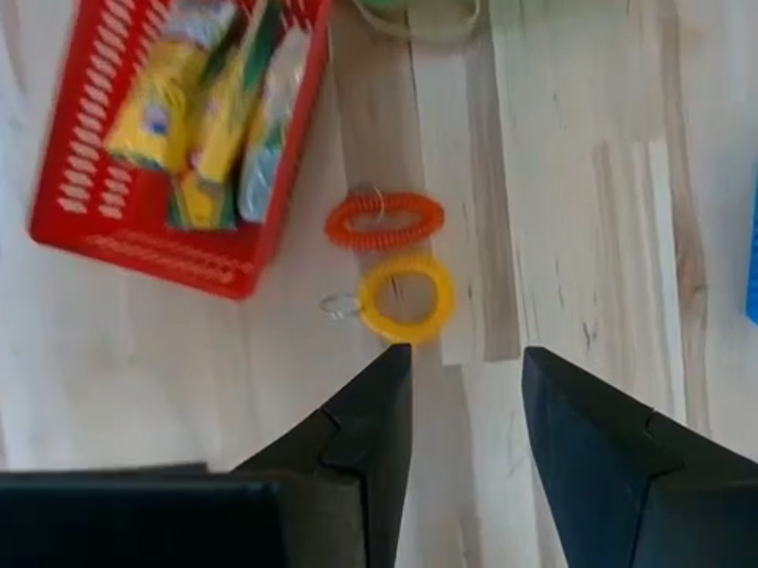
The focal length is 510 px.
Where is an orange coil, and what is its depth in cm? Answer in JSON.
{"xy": [390, 204], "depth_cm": 27.5}
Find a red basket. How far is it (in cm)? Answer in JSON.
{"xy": [98, 215], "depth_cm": 27.0}
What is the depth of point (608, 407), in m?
0.076
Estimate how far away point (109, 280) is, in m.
0.295
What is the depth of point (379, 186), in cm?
28.5
